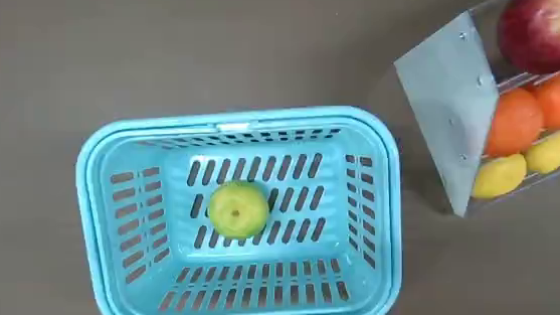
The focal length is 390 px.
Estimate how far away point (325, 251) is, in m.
0.58
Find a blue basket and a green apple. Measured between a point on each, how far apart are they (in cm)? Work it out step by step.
Blue basket: pixel (321, 272), depth: about 52.7 cm
Green apple: pixel (237, 207), depth: about 50.6 cm
Offset across the image: about 14.0 cm
Depth offset = 52.7 - 50.6 = 2.1 cm
Distance = sqrt(offset across the image^2 + depth offset^2) = sqrt(14.0^2 + 2.1^2) = 14.2 cm
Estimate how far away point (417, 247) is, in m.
0.58
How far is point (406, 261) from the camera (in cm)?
58.9
